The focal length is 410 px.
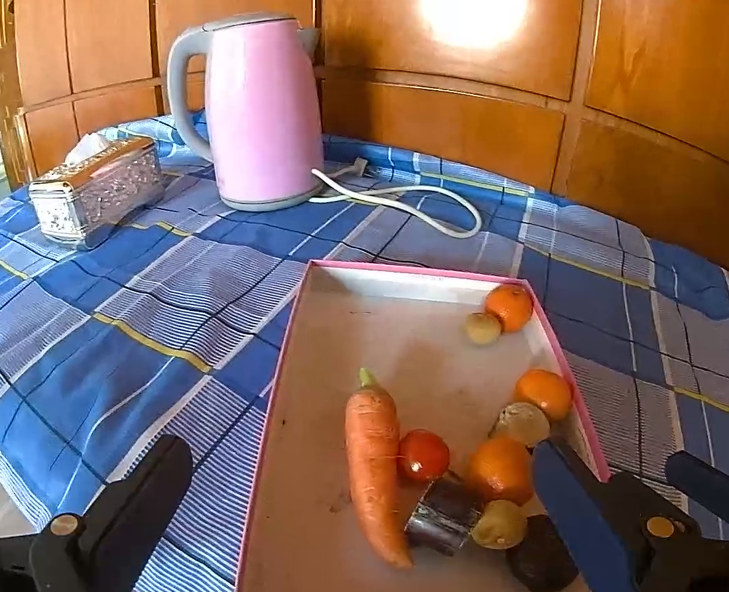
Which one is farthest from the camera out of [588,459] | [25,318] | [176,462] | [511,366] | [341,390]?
[25,318]

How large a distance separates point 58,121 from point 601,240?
1320mm

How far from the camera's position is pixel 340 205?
0.496 meters

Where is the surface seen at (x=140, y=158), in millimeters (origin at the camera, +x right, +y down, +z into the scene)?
(-303, -191, 473)

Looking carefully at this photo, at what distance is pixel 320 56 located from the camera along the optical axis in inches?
21.95

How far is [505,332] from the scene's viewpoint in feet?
1.033

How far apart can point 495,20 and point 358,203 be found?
1.052 ft

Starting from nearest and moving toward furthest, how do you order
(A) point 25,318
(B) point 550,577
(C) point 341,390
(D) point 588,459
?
1. (B) point 550,577
2. (D) point 588,459
3. (C) point 341,390
4. (A) point 25,318

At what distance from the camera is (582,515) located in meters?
0.073

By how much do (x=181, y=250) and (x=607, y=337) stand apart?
43.9 cm

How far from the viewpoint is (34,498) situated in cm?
18.0

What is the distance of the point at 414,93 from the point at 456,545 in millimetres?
557

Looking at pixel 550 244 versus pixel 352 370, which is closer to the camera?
pixel 352 370

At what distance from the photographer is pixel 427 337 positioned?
307 millimetres

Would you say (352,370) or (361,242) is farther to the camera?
(361,242)

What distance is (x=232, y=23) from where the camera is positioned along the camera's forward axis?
1.189 feet

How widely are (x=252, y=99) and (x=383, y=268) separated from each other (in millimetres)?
259

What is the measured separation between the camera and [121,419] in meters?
0.223

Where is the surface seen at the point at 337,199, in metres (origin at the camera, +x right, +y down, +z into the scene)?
(-0.034, -0.122, 0.508)

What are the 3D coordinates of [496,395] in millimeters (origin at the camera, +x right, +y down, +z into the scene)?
(91, 67, 264)

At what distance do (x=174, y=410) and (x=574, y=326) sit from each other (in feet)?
1.094

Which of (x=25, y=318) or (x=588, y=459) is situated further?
(x=25, y=318)

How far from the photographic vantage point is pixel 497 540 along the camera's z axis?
0.156 metres
